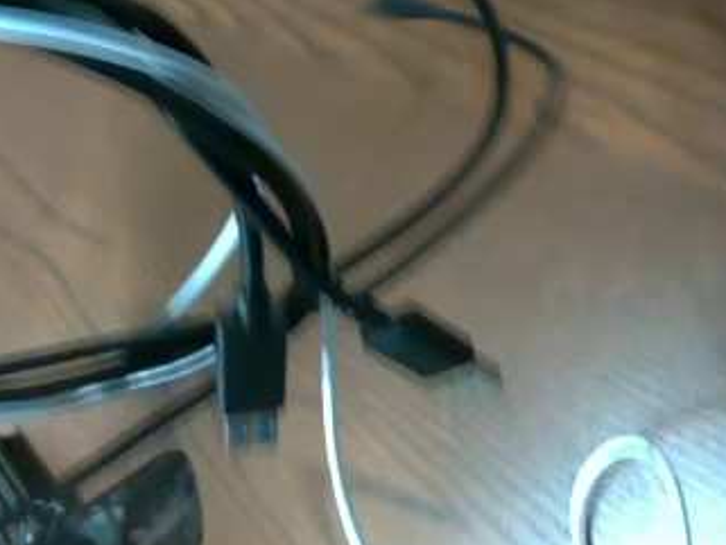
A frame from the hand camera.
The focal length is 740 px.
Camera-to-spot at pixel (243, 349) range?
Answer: 178mm
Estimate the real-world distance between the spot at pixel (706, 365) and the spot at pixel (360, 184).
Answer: 206mm
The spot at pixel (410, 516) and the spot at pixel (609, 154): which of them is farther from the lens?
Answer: the spot at pixel (410, 516)
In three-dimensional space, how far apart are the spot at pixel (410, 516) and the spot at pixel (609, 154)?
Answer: 196mm
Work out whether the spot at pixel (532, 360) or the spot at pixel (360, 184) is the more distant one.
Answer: the spot at pixel (360, 184)
